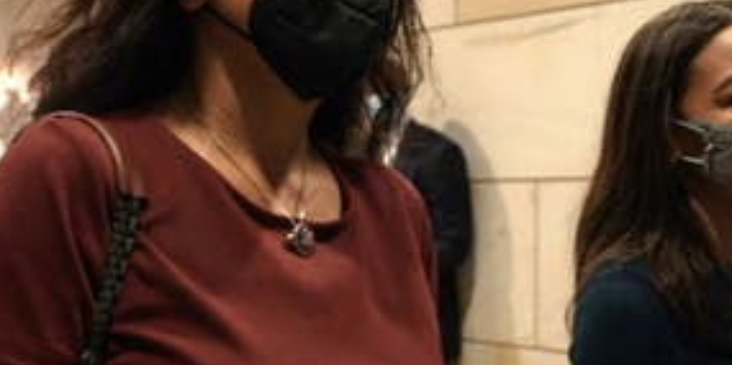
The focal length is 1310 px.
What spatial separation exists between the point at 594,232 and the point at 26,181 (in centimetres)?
114

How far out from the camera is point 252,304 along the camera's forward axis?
114cm

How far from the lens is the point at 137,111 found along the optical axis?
124 cm

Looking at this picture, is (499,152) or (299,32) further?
(499,152)

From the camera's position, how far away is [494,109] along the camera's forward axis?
4466 millimetres

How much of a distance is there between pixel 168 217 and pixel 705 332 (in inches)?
36.1

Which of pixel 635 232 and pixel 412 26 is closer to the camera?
pixel 412 26

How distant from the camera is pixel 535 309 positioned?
169 inches

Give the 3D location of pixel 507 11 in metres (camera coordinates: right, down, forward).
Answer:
(0.48, -0.58, 4.40)

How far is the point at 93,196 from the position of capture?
3.56 ft

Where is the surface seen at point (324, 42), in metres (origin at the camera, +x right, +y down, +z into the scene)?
(-0.04, -0.13, 1.25)

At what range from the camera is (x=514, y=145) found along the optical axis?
4.39 meters

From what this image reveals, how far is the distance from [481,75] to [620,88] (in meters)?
2.45

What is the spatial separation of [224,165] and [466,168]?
335 centimetres

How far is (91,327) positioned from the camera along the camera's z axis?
107cm

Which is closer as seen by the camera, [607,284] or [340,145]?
[340,145]

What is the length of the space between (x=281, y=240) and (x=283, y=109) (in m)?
0.16

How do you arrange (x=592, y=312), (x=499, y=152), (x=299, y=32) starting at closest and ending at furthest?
(x=299, y=32) → (x=592, y=312) → (x=499, y=152)

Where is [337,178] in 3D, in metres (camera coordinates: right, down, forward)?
(-0.03, 0.00, 1.39)

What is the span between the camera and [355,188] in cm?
139

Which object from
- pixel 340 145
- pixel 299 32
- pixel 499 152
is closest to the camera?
pixel 299 32

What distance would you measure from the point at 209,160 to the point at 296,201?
114 millimetres

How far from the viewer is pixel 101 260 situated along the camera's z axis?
1079mm
